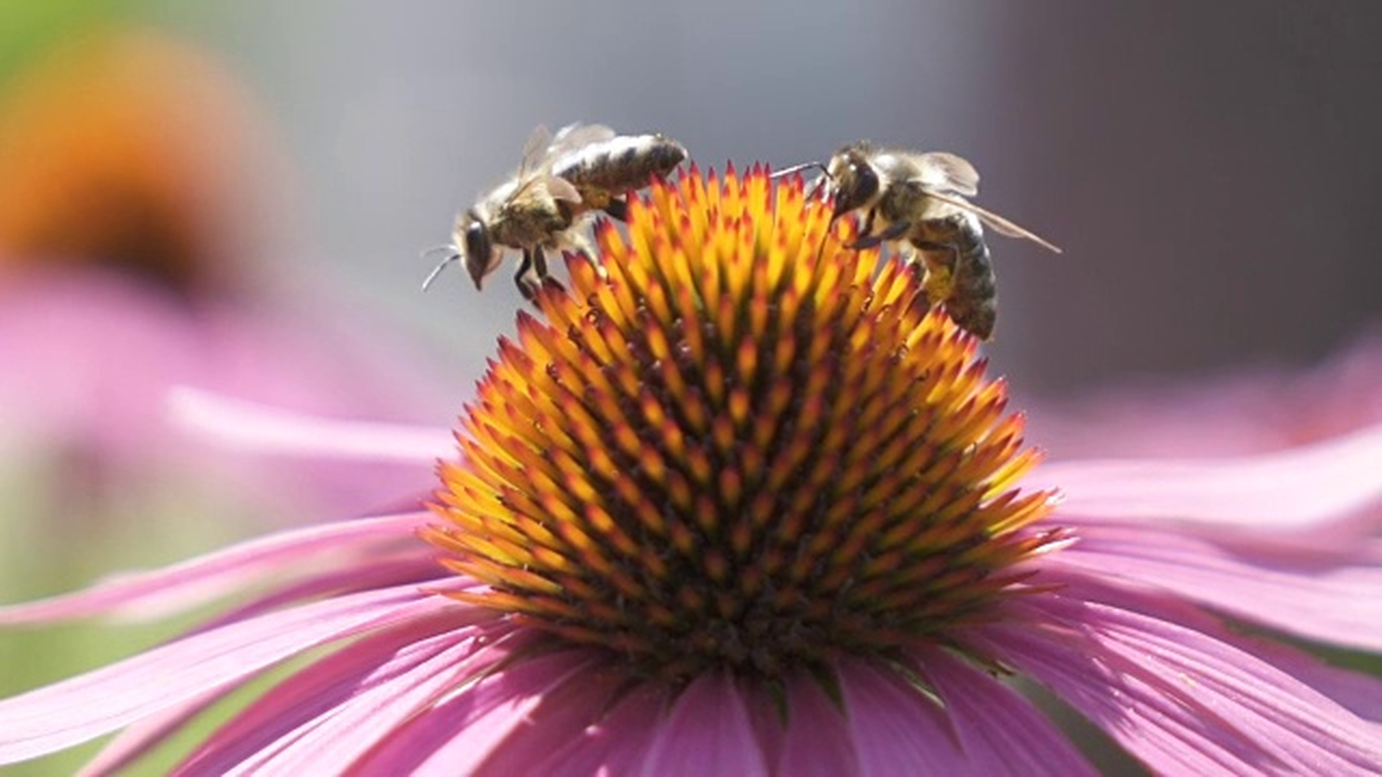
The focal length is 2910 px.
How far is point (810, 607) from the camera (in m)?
0.147
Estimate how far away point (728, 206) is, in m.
0.164
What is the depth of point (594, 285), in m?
0.161
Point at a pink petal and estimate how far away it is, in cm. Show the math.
Location: (305, 430)
Edges: (169, 411), (454, 454)
Span in pixels = √((454 - 169)² + (454 - 411)²) = 288 px
True span ≈ 1.9 cm
Depth = focal length × true span / span in pixels = 2910 × 1.9 / 288 = 19.2 cm
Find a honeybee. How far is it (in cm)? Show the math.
Location: (923, 221)
Edges: (841, 150), (996, 285)
Span in pixels = √((996 - 841)² + (285 - 150)²) = 206 px
True span ≈ 1.2 cm
Depth = focal length × true span / span in pixels = 2910 × 1.2 / 206 = 17.0 cm
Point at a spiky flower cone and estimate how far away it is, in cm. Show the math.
Location: (739, 447)
Edges: (463, 434), (1033, 460)
Span in pixels = √((1033 - 463)² + (460 - 434)²) = 571 px
True span ≈ 3.0 cm
Depth = focal length × true span / span in pixels = 2910 × 3.0 / 571 = 15.3 cm
